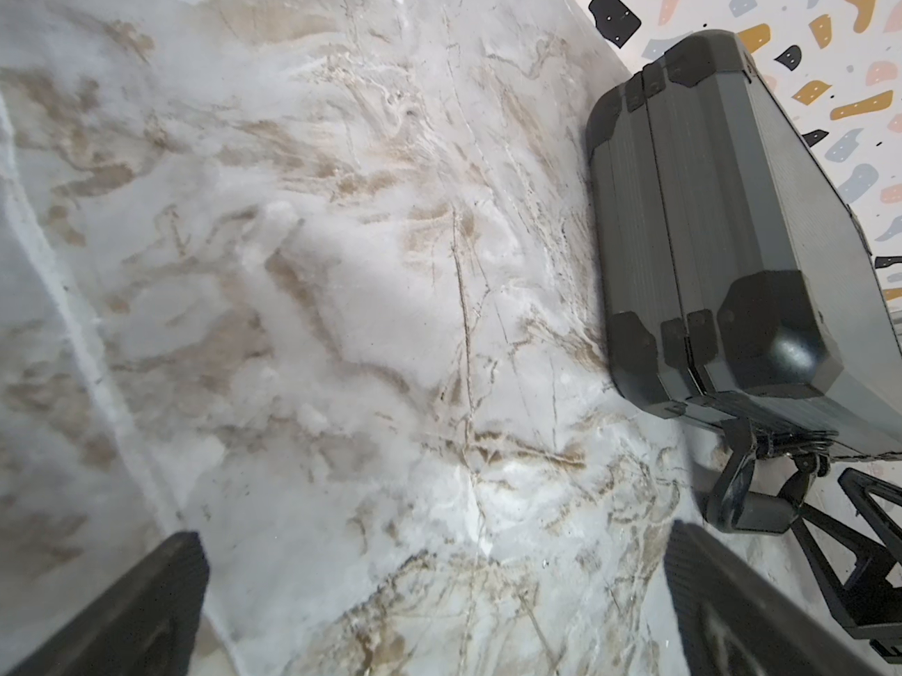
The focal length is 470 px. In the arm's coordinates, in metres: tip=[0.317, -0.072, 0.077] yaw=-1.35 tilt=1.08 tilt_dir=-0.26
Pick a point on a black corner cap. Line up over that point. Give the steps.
Black corner cap: pixel (706, 53)
Where the gripper would land: (295, 540)
Error right in the picture ≈ 0.181 m
Error up in the picture ≈ 0.238 m
Picture right, in the arm's axes = (cos(yaw), sin(yaw)) = (cos(-1.35), sin(-1.35)) = (0.219, -0.976)
Picture up, in the arm's axes = (-sin(yaw), cos(yaw)) = (0.976, 0.219)
Move = error right * picture right + error up * picture up = 0.181 * (0.219, -0.976) + 0.238 * (0.976, 0.219) = (0.272, -0.125) m
New position = tip + move = (0.317, -0.072) + (0.272, -0.125) = (0.589, -0.197) m
Length of the move = sqrt(0.272^2 + (-0.125)^2) = 0.299 m
Lined up to begin with (within 0.02 m)? 0.299 >= 0.02, so no
